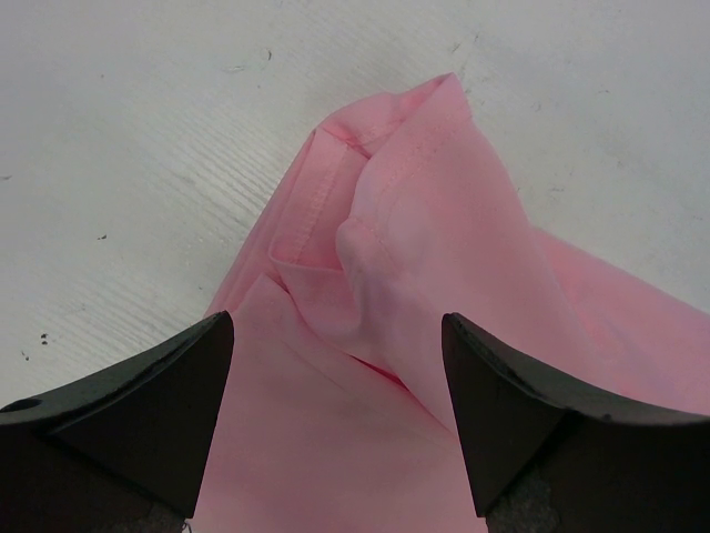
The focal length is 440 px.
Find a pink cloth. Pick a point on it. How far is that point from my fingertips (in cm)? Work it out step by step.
Where the fingertips would meet: pixel (338, 321), depth ≈ 14.9 cm
Pink cloth: pixel (393, 227), depth ≈ 19.9 cm
Ahead = object depth − fingertip depth = 19.9 − 14.9 = 5.0 cm
Right of the fingertips ≈ 2.3 cm
Down from the fingertips ≈ -3.7 cm
Total distance = √(ahead² + right² + down²) = √(5.0² + 2.3² + (-3.7)²) = 6.6 cm
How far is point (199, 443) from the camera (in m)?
0.12
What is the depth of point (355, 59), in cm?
20.5
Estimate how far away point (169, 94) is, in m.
0.19
